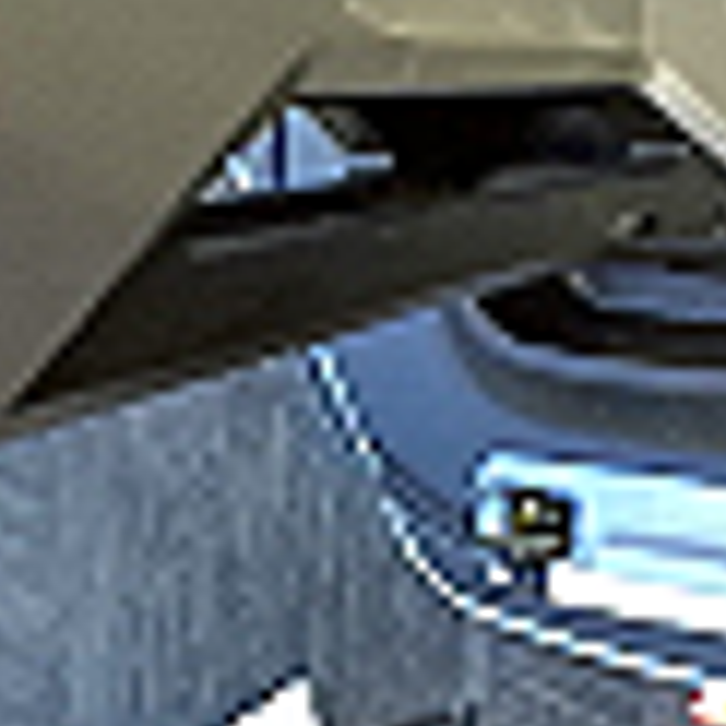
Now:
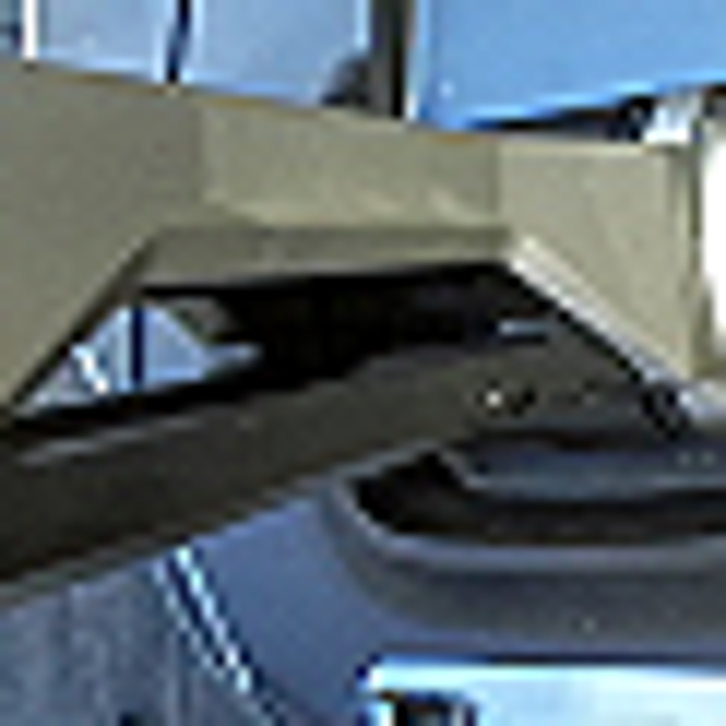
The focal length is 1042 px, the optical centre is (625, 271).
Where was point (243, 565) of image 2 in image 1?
[378, 364]
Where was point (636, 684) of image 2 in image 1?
out of view
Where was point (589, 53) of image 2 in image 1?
out of view
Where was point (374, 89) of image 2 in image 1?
out of view
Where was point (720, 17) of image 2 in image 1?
out of view
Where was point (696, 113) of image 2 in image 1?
out of view
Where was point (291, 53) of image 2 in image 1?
out of view
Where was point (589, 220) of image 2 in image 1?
out of view
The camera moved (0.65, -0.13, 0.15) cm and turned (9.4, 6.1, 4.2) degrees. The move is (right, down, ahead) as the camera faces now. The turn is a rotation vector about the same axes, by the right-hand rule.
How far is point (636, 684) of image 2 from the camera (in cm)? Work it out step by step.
In image 1: out of view, so can't triangulate
Depth by eye ~ 42.3 cm
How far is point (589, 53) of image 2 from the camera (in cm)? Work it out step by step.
In image 1: out of view, so can't triangulate
Depth by eye ~ 48.2 cm
